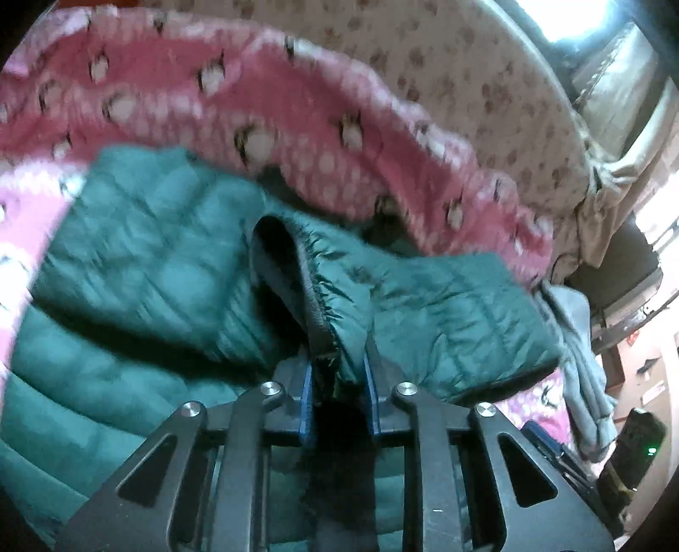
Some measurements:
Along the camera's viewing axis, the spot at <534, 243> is 414 mm out.
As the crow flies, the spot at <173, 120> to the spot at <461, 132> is 391 mm.
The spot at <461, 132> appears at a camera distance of 320 mm.
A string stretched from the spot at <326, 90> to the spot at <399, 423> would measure 304 mm.
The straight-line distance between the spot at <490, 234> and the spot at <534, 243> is 144 mm.
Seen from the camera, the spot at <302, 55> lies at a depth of 205 mm.
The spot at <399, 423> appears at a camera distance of 66 mm.
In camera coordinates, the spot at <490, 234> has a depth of 383 mm.
